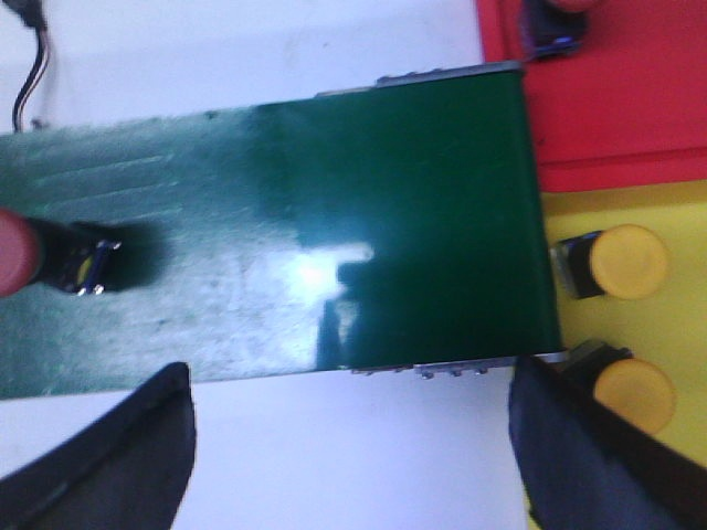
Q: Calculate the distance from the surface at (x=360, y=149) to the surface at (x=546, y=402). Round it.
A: about 21 cm
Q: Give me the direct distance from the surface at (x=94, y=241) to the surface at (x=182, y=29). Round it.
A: about 17 cm
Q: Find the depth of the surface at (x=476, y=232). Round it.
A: about 28 cm
